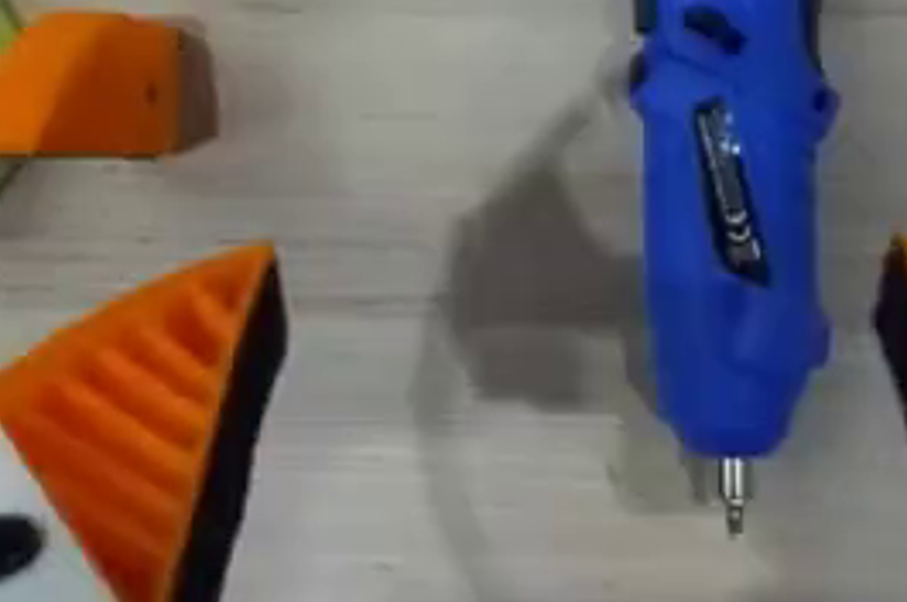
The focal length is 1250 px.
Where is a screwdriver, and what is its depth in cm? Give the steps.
Location: (720, 80)
Edges: (637, 118), (832, 104)
Size in pixels = √((832 - 637)² + (118 - 104)²) = 196 px
Physical size ≈ 5.3 cm
Depth = focal length · physical size / size in pixels = 1250 · 5.3 / 196 = 33.8 cm
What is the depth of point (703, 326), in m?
0.326
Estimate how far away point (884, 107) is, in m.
0.362
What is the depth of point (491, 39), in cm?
36.9
